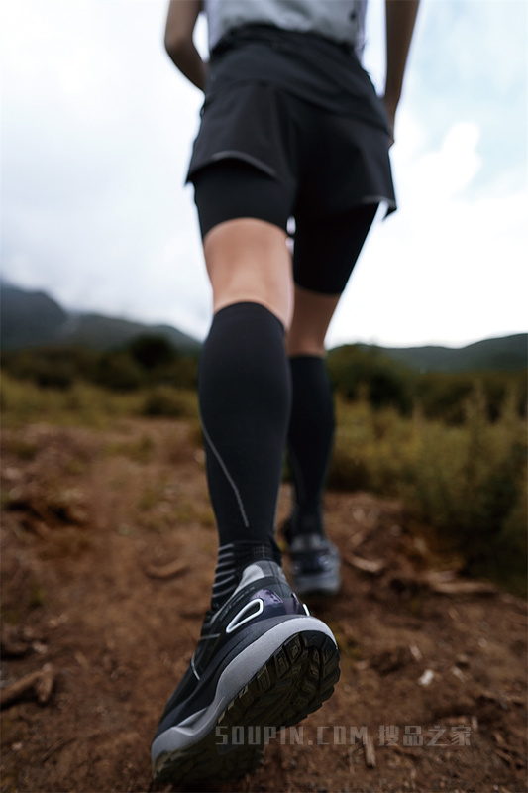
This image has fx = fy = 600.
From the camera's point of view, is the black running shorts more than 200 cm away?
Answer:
No
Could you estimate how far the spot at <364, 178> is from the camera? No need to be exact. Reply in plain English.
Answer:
The spot at <364, 178> is at a depth of 89 cm.
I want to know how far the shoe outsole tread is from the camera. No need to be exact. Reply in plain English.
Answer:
In camera coordinates, the shoe outsole tread has a depth of 61 cm.
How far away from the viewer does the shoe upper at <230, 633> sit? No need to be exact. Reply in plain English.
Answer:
The picture puts the shoe upper at <230, 633> at a depth of 63 cm.
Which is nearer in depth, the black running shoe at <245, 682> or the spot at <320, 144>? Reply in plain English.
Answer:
Depth-wise, of the black running shoe at <245, 682> and the spot at <320, 144>, the nearer is the black running shoe at <245, 682>.
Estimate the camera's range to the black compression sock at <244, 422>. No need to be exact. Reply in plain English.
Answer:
The distance between the lens and the black compression sock at <244, 422> is 71 cm.
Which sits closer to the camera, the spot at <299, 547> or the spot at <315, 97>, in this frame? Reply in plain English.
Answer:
Looking at the spot at <299, 547> and the spot at <315, 97>, what sits nearer the lens is the spot at <315, 97>.
